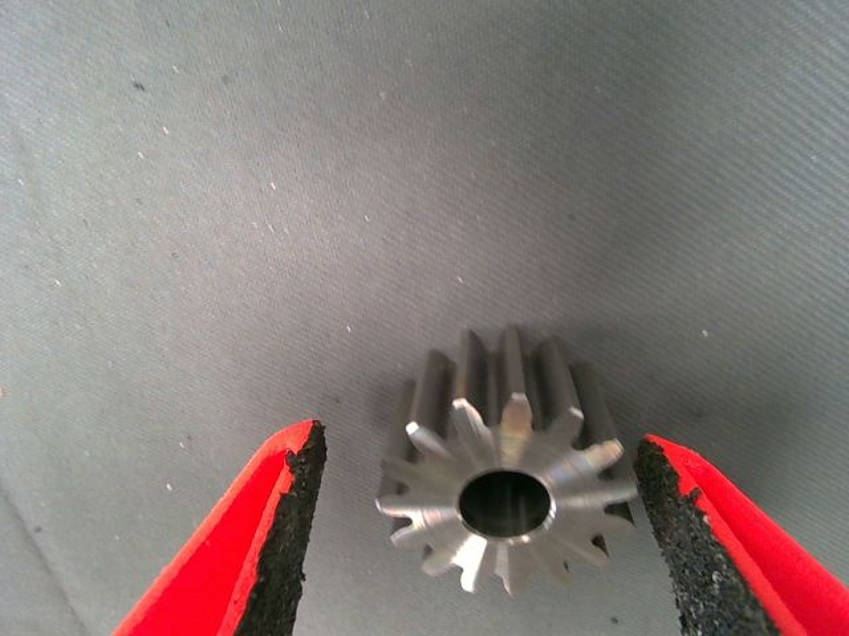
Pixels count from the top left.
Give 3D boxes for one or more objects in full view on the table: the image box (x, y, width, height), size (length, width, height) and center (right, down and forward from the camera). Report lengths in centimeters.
1. silver metal gear: [377, 327, 260, 268]; [3.9, 3.8, 2.3]; [1.4, 2.4, 9.1] cm

